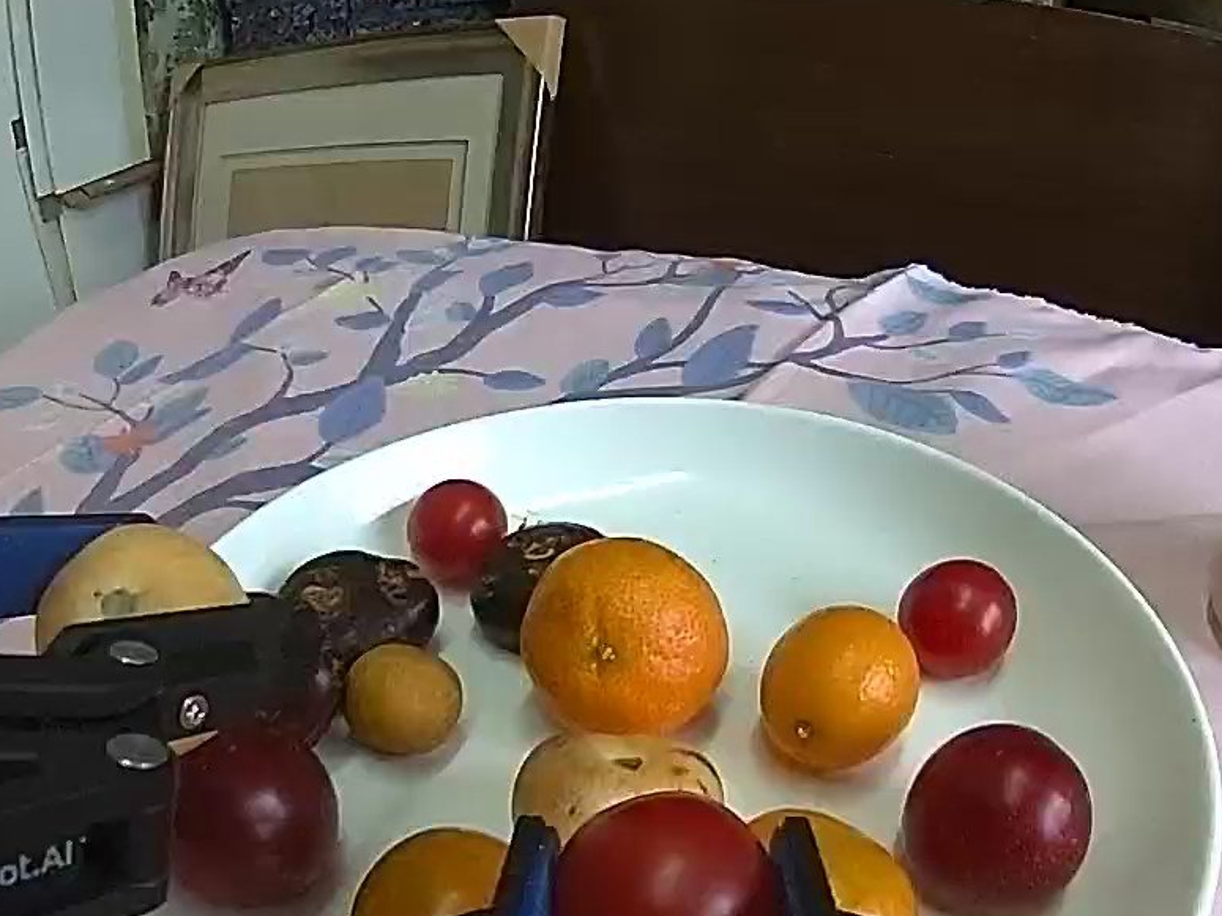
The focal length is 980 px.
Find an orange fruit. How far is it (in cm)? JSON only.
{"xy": [620, 633], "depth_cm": 20.4}
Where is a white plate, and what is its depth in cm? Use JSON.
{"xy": [795, 513], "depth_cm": 29.1}
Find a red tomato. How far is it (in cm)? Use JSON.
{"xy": [663, 889], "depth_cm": 10.7}
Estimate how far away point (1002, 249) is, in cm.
92.3
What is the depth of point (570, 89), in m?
1.017
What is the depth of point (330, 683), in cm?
20.9
